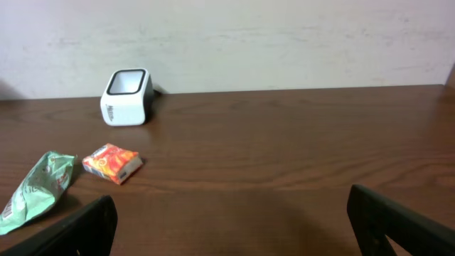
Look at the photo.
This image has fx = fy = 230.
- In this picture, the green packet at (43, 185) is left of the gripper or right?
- left
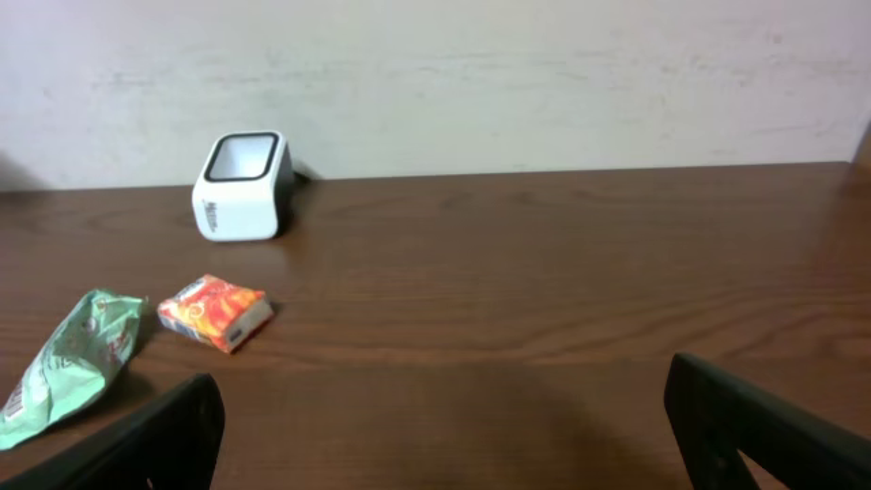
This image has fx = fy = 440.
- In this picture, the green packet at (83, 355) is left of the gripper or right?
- left
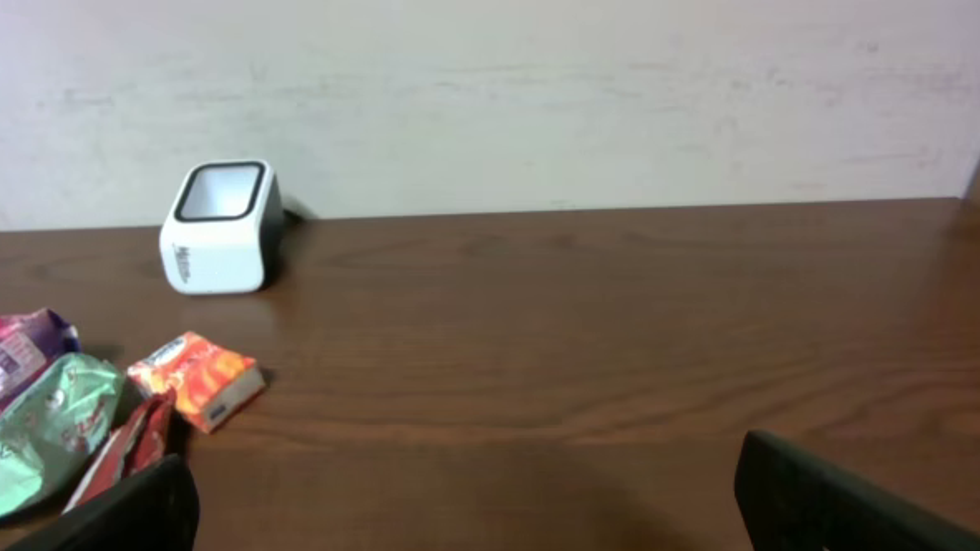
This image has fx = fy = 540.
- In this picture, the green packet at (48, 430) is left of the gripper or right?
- left
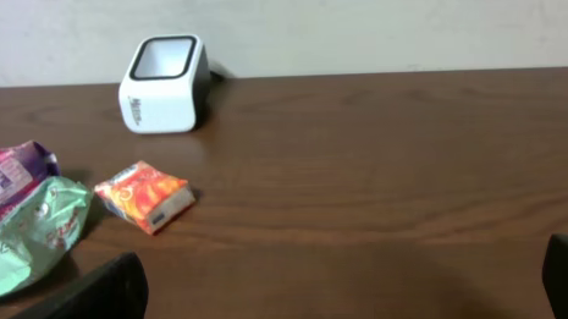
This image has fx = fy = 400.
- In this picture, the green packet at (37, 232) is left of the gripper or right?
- left
